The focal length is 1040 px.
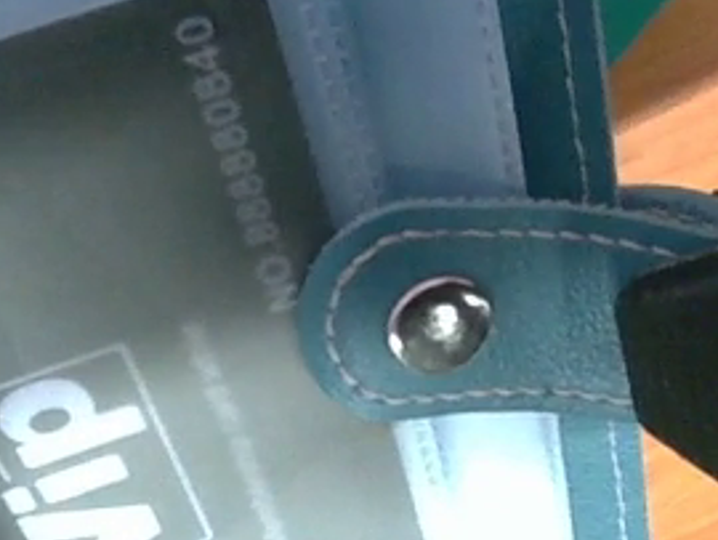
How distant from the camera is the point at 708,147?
0.402ft

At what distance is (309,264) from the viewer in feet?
0.293

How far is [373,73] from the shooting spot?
0.083m

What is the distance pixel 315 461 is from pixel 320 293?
0.020 metres

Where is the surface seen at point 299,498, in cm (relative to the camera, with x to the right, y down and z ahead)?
(-0.6, 2.3, 10.3)

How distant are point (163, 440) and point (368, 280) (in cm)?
2.5

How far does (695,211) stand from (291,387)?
1.58 inches

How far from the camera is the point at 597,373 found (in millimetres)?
95

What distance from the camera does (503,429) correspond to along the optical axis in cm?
10.5

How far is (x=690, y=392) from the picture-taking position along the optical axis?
0.085m

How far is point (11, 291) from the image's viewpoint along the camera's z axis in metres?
0.084

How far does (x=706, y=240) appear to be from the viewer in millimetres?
88

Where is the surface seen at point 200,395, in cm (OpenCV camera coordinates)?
(-1.4, 1.1, 9.4)

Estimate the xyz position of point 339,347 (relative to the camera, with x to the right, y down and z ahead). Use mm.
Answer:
(-2, 7, 91)

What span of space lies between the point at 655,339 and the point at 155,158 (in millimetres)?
43

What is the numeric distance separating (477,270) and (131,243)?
0.029 m

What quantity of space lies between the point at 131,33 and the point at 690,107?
6.9cm

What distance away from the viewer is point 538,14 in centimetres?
8.7
